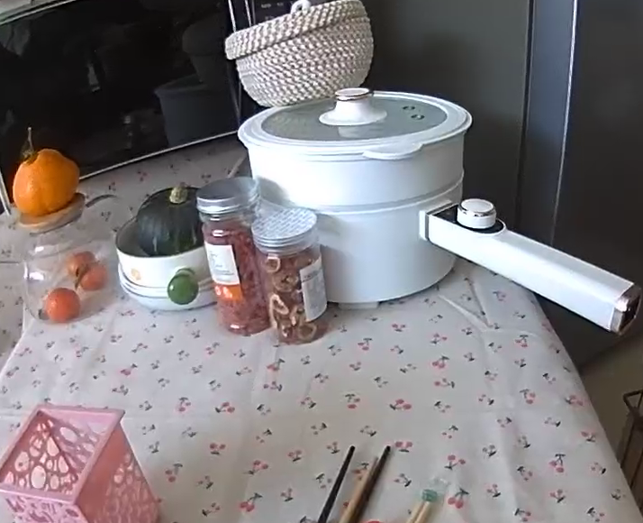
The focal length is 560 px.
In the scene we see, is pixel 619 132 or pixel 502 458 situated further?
pixel 619 132

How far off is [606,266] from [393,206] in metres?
0.457

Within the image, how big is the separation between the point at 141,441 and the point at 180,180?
1.519ft

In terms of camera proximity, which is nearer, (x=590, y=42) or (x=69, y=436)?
(x=69, y=436)

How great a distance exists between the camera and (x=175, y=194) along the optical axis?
1.985 feet

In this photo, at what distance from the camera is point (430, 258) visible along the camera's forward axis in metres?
0.557

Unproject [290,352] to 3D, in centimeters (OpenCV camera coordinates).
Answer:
(-3.0, 8.6, 52.4)

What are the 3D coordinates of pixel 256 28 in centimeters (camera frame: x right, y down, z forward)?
(-7.5, -25.8, 57.1)

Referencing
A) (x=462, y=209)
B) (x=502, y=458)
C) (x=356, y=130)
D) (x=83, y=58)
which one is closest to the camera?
(x=502, y=458)

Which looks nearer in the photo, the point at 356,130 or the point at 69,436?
the point at 69,436

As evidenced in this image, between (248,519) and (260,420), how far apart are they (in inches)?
3.97

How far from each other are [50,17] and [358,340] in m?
0.551

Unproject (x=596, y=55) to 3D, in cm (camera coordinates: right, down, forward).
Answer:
(32.0, -27.1, 59.1)

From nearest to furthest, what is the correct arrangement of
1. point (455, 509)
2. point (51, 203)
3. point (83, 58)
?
point (455, 509) < point (51, 203) < point (83, 58)

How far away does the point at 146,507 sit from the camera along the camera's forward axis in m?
0.352

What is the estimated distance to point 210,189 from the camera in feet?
1.682

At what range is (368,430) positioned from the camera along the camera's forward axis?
0.427 m

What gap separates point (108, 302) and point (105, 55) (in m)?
0.319

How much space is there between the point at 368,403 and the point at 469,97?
50.0 cm

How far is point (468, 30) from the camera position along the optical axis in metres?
0.718

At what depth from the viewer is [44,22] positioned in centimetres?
59.2

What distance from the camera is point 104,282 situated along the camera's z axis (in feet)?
2.201

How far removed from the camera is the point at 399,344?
0.521 metres
